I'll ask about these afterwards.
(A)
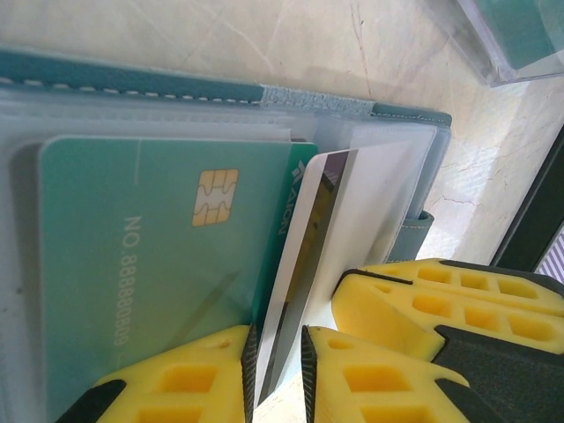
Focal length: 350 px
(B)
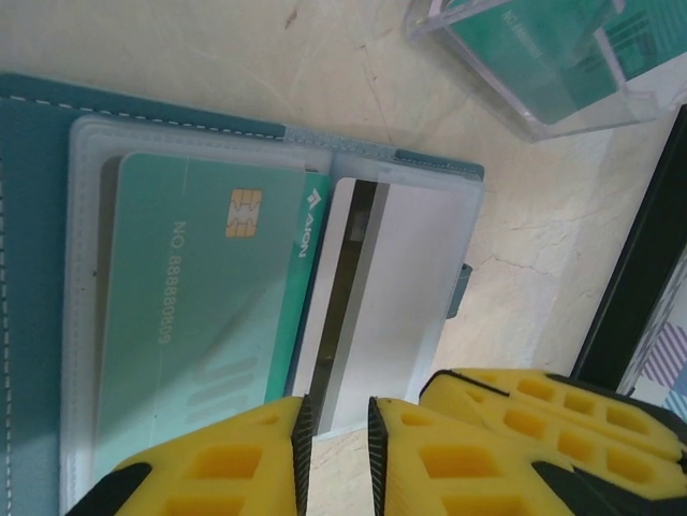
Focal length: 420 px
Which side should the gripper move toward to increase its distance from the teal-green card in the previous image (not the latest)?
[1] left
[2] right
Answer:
[2] right
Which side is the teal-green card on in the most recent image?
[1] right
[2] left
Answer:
[2] left
